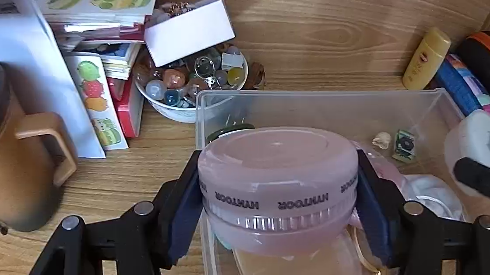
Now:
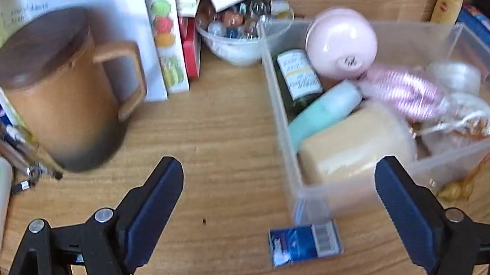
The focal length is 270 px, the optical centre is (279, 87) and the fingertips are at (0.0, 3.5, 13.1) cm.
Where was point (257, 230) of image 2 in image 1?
out of view
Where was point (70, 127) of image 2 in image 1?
[3, 199]
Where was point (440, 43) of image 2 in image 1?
[412, 109]
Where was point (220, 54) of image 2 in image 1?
[162, 113]
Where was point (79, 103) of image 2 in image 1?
[8, 179]
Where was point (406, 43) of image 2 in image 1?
[369, 112]
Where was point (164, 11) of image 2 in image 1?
[92, 74]
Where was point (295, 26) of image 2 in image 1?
[241, 98]
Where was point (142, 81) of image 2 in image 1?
[69, 153]
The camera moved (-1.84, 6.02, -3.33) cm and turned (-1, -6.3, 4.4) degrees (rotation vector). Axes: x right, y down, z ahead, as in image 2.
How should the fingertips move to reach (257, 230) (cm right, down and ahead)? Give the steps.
Same point in image 1: out of view, so can't triangulate
Depth ~ 17.0 cm
Right of the camera ~ -1.6 cm
Down from the camera ~ 10.1 cm
From the fingertips = (right, down, depth) - fingertips = (-1.6, 10.1, 17.0) - (0.0, 3.5, 13.1) = (-1.6, 6.6, 3.9) cm
Between the fingers? no
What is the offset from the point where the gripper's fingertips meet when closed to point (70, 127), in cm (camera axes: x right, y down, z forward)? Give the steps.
Same point in image 1: (3, 199)
Lens distortion: too large to triangulate
Depth ~ 14.9 cm
Right of the camera ~ -15.1 cm
Down from the camera ~ 2.9 cm
From the fingertips = (right, down, depth) - fingertips = (-15.1, 2.9, 14.9) - (0.0, 3.5, 13.1) = (-15.1, -0.6, 1.8) cm
Between the fingers? no
